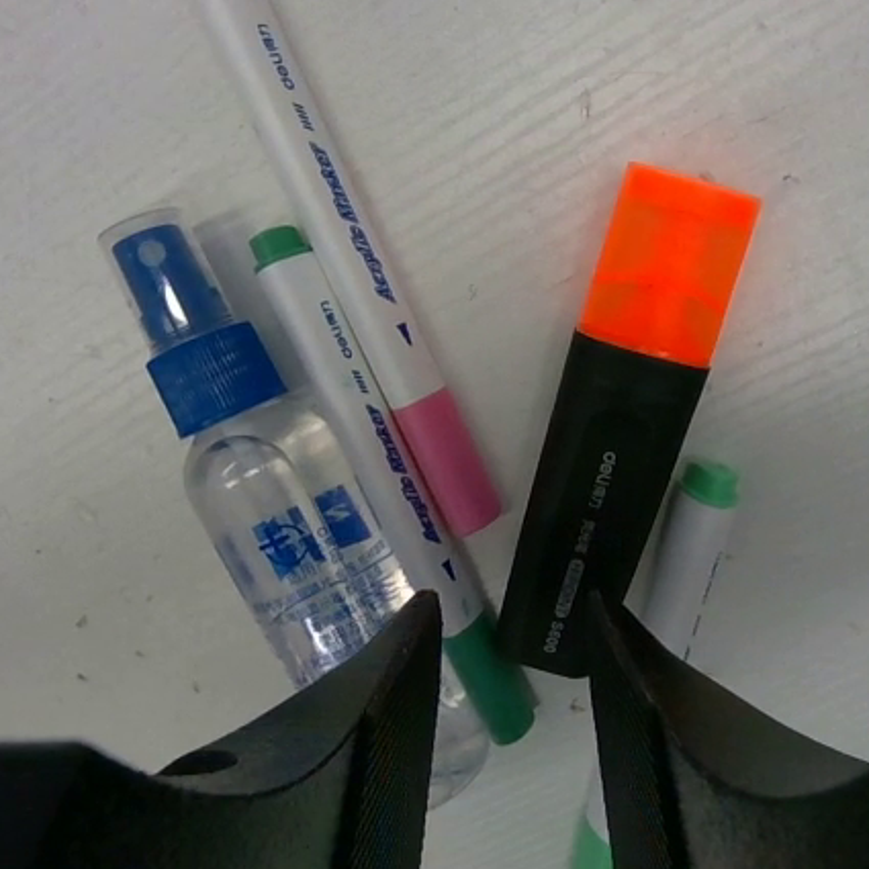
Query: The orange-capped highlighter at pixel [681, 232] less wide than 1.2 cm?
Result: nope
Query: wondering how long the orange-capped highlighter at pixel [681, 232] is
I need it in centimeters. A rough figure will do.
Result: 10 cm
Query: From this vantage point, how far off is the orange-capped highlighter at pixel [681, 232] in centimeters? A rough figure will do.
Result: 14 cm
